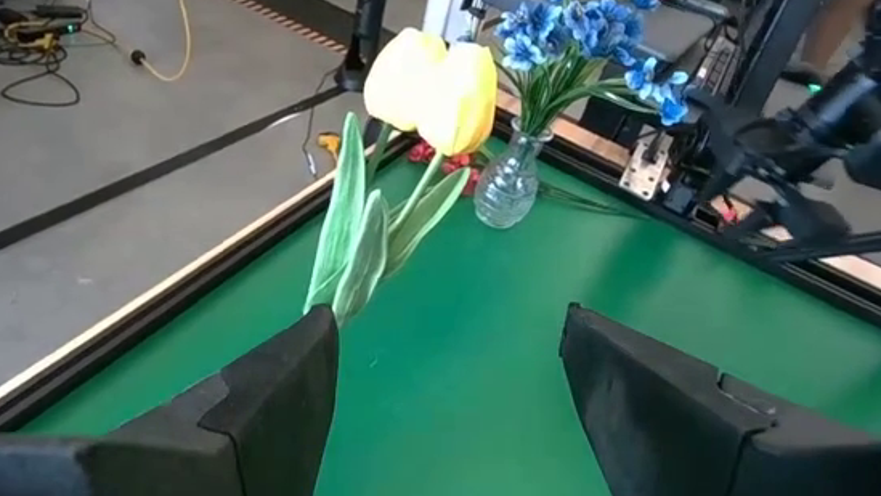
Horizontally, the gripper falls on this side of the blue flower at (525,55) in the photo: left
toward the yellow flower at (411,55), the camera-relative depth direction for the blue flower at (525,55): closer
